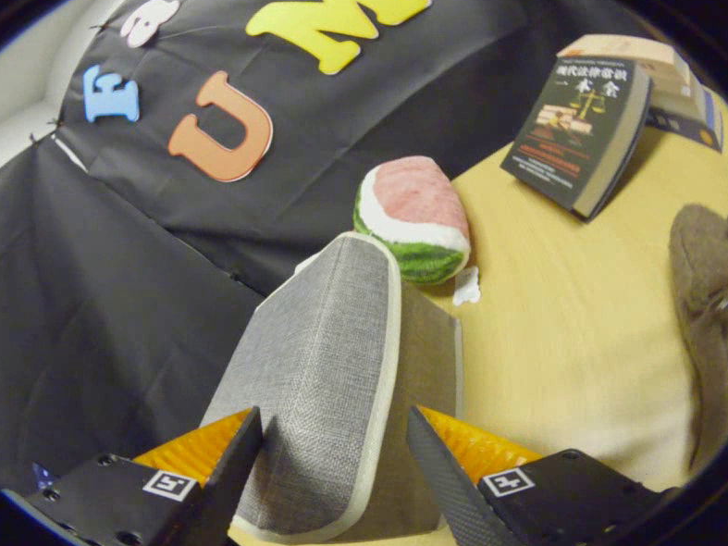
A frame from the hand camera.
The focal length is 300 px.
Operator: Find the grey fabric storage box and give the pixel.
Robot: (432, 349)
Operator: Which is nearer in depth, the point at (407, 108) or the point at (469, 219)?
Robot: the point at (469, 219)
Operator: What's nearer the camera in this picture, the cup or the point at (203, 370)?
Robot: no cup visible
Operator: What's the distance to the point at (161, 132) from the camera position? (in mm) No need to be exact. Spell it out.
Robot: six hundred fifty-nine millimetres
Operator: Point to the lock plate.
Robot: not in this picture
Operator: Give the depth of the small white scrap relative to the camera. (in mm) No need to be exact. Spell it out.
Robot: three hundred sixty-two millimetres
